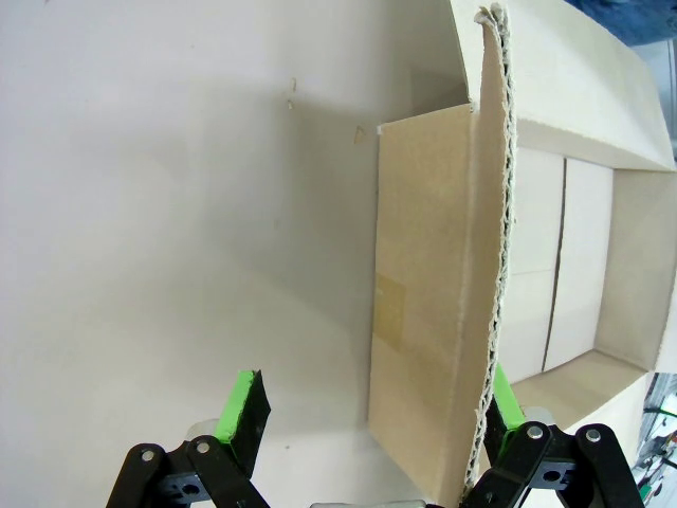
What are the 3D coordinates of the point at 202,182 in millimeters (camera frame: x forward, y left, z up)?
(227, 85, 48)

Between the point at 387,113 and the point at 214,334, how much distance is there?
0.198 m

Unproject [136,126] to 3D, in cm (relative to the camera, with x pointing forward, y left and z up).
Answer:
(20.3, 12.3, 8.1)

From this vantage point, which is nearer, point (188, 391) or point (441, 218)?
point (441, 218)

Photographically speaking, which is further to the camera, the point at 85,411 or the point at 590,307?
the point at 590,307

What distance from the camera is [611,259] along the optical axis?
409 millimetres

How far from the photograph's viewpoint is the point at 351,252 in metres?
0.275

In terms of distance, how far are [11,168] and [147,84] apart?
105 millimetres

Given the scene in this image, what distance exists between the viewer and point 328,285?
273mm

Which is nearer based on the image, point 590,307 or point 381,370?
point 381,370

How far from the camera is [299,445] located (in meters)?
0.290

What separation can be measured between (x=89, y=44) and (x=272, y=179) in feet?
0.509

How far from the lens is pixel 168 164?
21.6 centimetres

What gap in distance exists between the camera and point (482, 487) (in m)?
0.076

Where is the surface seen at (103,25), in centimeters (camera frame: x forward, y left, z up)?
(17.9, 14.9, 14.8)

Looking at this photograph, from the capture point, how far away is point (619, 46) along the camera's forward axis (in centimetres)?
25.7

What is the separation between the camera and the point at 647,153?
0.904 feet

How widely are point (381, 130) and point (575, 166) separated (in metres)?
0.250

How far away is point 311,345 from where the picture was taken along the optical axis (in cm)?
27.7

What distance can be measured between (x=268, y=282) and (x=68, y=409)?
17.8 centimetres

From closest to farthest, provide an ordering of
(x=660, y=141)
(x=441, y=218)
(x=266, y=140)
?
1. (x=441, y=218)
2. (x=266, y=140)
3. (x=660, y=141)

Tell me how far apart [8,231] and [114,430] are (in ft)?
0.517

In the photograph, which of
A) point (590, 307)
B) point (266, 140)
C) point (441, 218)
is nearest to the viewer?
point (441, 218)
